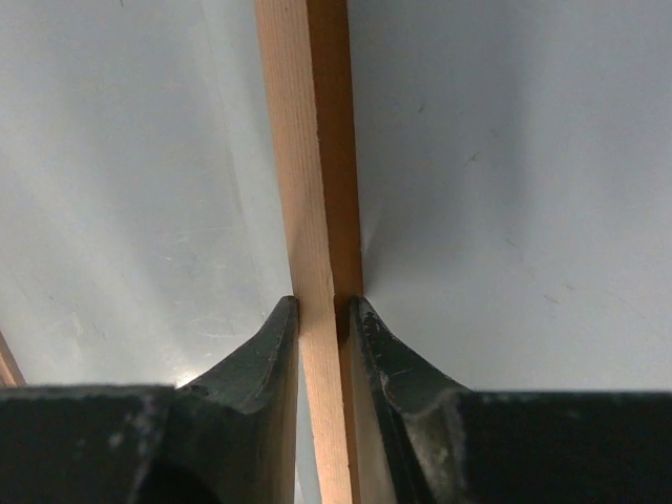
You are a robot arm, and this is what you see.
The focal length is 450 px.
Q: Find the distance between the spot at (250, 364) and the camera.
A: 0.088 metres
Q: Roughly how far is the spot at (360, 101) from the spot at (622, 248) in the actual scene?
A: 0.074 metres
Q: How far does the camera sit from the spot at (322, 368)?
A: 0.146 metres
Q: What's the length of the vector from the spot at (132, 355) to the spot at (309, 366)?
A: 0.148 metres
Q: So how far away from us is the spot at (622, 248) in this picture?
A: 0.107 metres
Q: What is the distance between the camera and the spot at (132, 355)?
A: 0.251 metres
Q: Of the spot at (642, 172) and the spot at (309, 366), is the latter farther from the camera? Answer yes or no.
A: yes
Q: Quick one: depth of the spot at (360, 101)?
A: 0.123 metres
